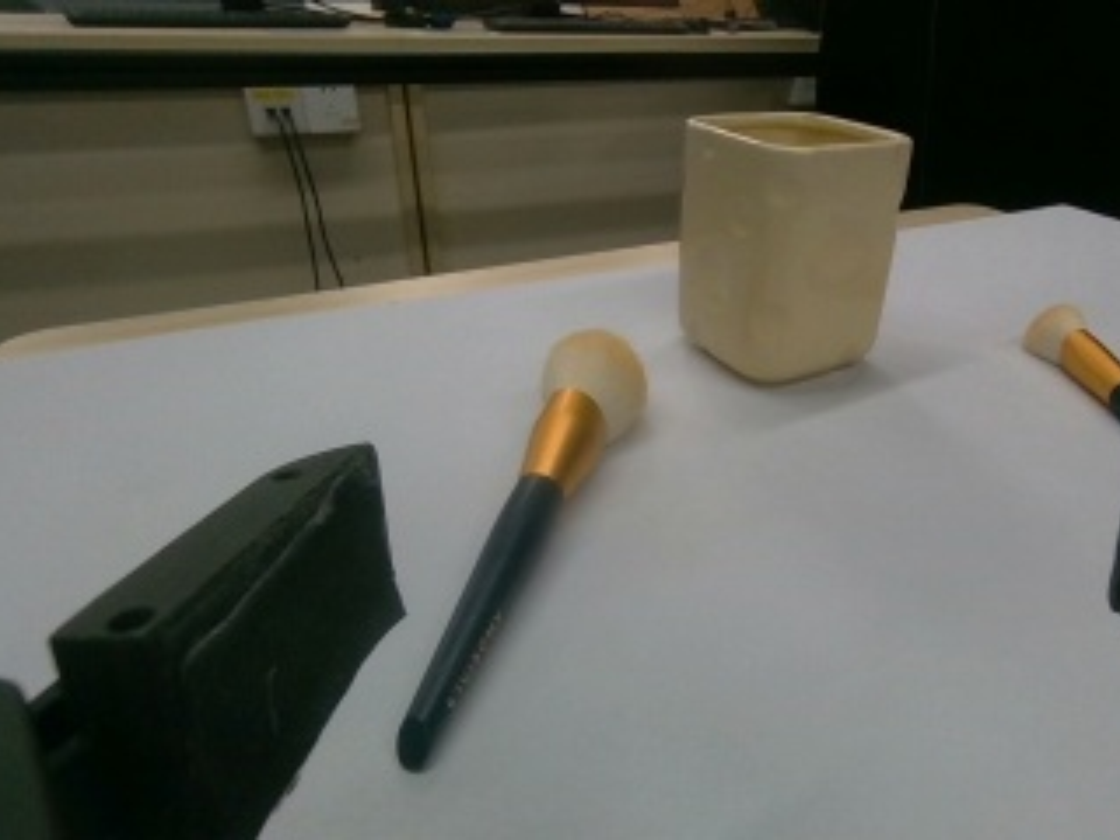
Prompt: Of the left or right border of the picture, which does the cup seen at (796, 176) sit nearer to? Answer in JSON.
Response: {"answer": "right"}

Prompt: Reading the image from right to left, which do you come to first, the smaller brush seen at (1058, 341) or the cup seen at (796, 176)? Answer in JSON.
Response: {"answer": "the smaller brush"}

